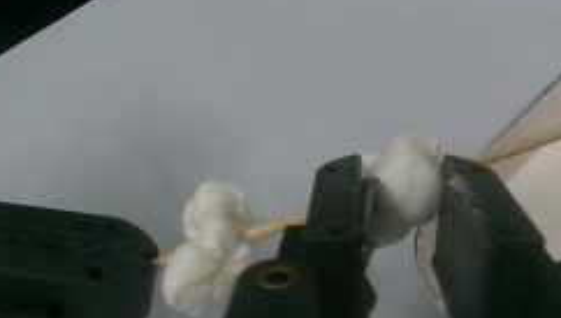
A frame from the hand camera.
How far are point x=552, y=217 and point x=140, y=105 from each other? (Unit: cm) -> About 22.3 cm.
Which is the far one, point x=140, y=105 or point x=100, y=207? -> Farther: point x=140, y=105
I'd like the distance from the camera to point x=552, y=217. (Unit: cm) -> It's about 17.1 cm away.
